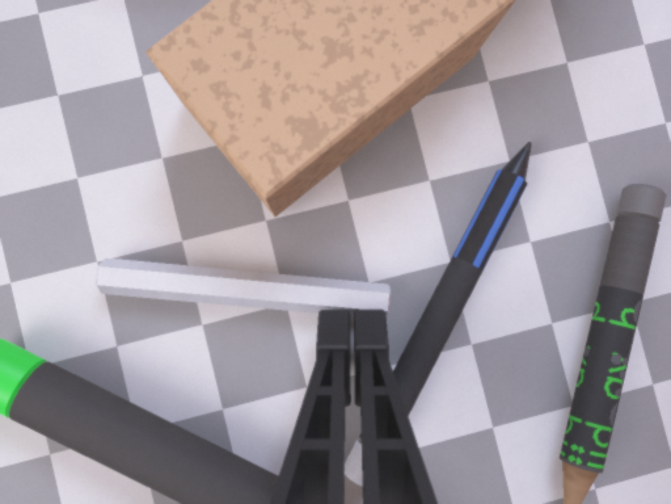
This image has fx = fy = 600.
From the end effector fingertips to the point at x=596, y=303 it is 0.062 m.
Measured sideways from the fingers, the position of the marker at x=125, y=435 is 0.051 m to the left.
Seen from the wrist camera, the pen at x=610, y=339 is offset from the fingertips by 0.062 m to the right.
With respect to the gripper tips, the lateral displacement of the driver bit at x=239, y=288 is 0.027 m to the left.
Getting the fingertips onto the box at x=313, y=76 requires moving 0.008 m to the left, 0.063 m up and 0.002 m forward.
The side of the gripper that the point at x=51, y=133 is on is the left.
